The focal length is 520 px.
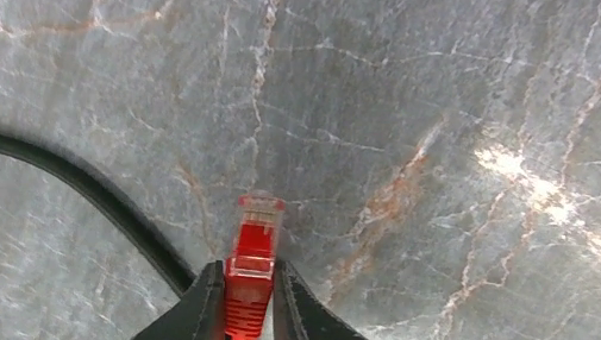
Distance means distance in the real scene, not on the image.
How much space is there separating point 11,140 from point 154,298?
71 mm

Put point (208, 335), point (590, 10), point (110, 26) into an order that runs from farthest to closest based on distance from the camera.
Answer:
point (110, 26) > point (590, 10) > point (208, 335)

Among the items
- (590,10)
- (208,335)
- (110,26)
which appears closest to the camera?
(208,335)

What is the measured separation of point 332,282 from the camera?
15.2cm

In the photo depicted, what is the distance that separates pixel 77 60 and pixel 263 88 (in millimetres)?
60

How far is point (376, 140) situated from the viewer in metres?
0.143

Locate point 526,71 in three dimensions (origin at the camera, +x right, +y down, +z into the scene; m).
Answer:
(0.055, -0.024, 0.133)

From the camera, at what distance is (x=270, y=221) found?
15.2cm

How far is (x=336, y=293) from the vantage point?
0.498 ft

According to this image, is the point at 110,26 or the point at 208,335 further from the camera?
the point at 110,26

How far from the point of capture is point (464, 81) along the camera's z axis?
136mm

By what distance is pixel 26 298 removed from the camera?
0.579 feet

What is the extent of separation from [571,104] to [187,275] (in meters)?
0.117

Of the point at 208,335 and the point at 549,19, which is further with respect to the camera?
the point at 549,19

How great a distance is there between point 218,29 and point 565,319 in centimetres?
12.3

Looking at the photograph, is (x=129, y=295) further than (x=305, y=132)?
Yes

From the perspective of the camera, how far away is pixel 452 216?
0.465 ft

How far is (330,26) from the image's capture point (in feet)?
0.461

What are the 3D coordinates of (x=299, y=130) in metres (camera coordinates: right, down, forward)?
(-0.001, -0.011, 0.146)

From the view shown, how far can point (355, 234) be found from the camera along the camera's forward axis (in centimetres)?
14.8

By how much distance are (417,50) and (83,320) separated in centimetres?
14.0

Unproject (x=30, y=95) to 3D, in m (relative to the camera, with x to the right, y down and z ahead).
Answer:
(-0.088, -0.024, 0.162)
